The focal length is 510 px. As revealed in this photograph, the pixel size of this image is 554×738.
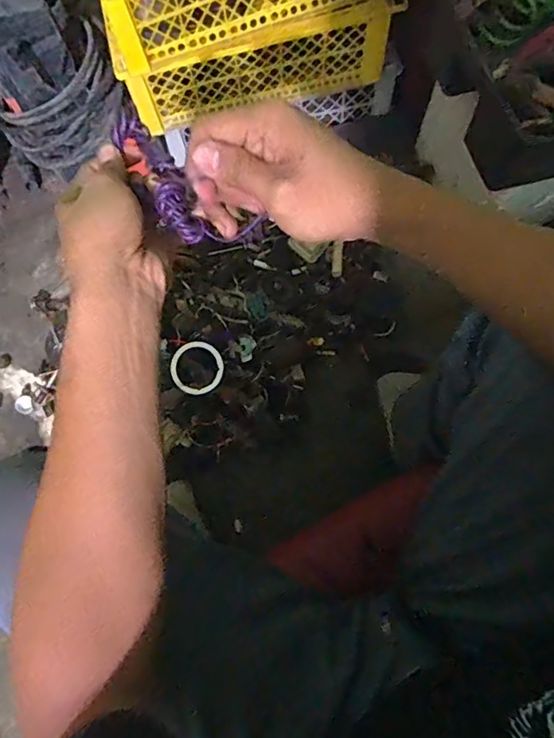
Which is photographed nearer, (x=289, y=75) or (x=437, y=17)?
(x=437, y=17)

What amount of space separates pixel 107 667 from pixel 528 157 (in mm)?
665

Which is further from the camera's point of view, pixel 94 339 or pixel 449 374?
pixel 449 374

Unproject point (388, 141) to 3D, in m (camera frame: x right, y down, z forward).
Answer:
(0.217, -0.444, 0.994)

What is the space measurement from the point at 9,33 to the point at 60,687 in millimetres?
778

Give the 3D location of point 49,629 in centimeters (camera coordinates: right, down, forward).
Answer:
(-12.4, 14.2, 27.7)

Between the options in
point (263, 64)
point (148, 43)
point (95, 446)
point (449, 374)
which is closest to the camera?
point (95, 446)

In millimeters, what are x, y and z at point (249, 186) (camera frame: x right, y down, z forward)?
(-16, -108, 300)

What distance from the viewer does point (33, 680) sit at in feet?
0.894

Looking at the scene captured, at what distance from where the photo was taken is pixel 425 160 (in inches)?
37.63

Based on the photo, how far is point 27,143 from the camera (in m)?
0.861

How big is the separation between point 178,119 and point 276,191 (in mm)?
656

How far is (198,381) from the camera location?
78.2 centimetres

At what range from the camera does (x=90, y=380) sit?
0.962ft

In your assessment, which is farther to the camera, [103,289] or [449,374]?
[449,374]

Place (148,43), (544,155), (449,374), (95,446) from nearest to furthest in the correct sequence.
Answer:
1. (95,446)
2. (449,374)
3. (544,155)
4. (148,43)

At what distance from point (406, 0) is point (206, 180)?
0.653 metres

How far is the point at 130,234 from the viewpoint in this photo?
0.314 m

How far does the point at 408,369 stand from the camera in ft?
2.789

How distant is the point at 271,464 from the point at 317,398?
0.130 m

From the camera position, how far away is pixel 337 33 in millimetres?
782

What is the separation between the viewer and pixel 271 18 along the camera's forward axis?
73.4 cm

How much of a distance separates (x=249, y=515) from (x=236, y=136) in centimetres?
63.0
